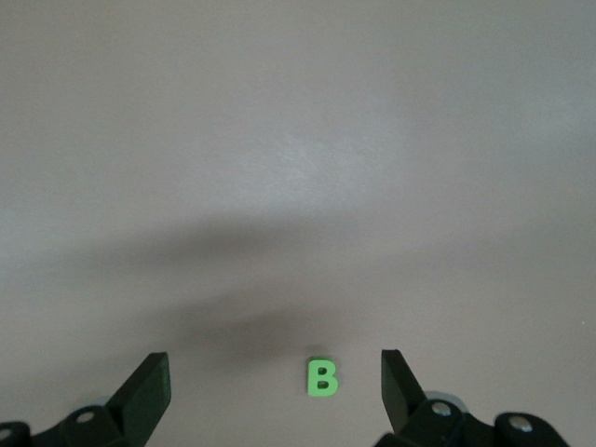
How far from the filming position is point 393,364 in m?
0.13

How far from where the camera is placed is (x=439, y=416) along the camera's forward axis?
0.10 meters

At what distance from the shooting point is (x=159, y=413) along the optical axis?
137mm

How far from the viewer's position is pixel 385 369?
0.457 ft

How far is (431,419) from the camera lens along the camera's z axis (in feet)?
0.33

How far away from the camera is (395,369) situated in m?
0.13

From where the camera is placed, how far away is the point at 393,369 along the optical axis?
13.0 centimetres

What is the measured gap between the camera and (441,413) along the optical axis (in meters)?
0.10

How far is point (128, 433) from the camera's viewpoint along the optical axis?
0.357ft
